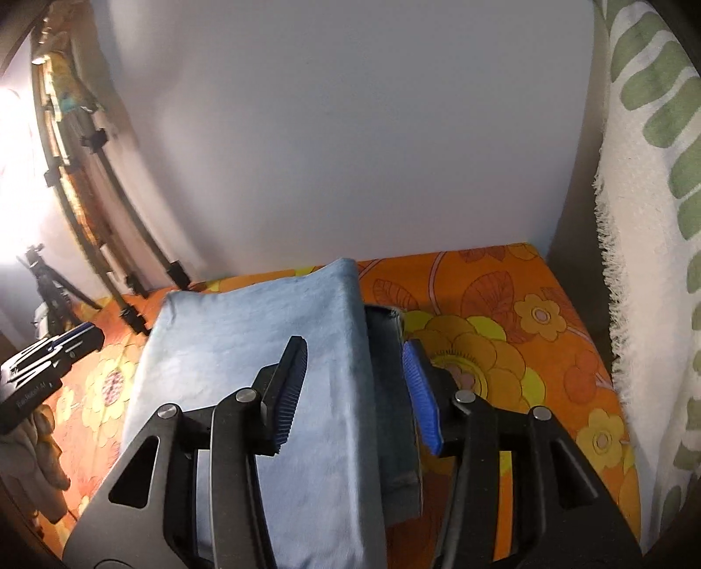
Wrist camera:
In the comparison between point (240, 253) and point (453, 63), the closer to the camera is point (453, 63).
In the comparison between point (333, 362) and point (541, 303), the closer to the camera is point (333, 362).
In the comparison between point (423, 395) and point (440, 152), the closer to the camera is point (423, 395).
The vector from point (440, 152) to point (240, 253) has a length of 259 mm.
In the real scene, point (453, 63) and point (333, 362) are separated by 269 mm, point to point.
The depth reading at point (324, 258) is 332 mm.
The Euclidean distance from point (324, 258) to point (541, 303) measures 264 mm.
